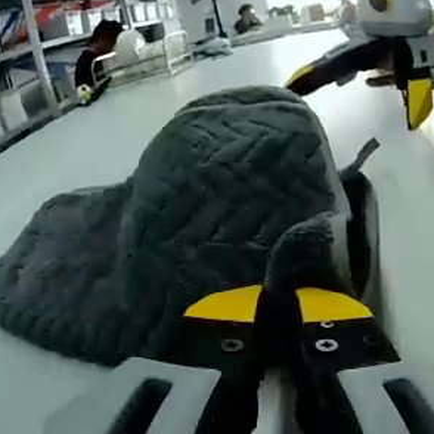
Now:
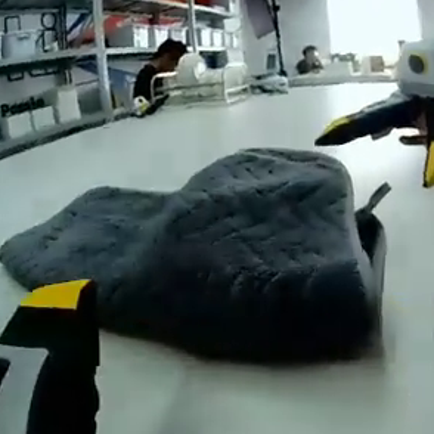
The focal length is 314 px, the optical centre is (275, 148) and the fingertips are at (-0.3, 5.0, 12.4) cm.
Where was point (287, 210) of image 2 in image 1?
[263, 180]
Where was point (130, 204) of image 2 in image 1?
[91, 207]
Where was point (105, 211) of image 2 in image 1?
[68, 223]
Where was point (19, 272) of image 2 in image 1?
out of view
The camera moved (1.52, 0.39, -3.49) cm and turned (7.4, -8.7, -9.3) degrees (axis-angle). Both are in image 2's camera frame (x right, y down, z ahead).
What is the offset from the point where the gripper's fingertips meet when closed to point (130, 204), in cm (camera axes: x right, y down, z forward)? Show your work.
Same point in image 1: (91, 207)
Lens distortion: too large to triangulate
Estimated depth ≈ 29.4 cm
Right of the camera ≈ -14.8 cm
Down from the camera ≈ 5.7 cm
Offset = (right, down, depth) - fingertips = (-14.8, 5.7, 29.4) - (-0.3, 5.0, 12.4) = (-14.5, 0.7, 17.0) cm
Would closing now pinch that exact spot? no
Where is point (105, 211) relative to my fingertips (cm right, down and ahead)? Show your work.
Same point in image 1: (68, 223)
Lens distortion: too large to triangulate
Estimated depth ≈ 27.9 cm
Right of the camera ≈ -17.1 cm
Down from the camera ≈ 6.3 cm
Offset = (right, down, depth) - fingertips = (-17.1, 6.3, 27.9) - (-0.3, 5.0, 12.4) = (-16.8, 1.3, 15.5) cm
Would closing now pinch that exact spot? no
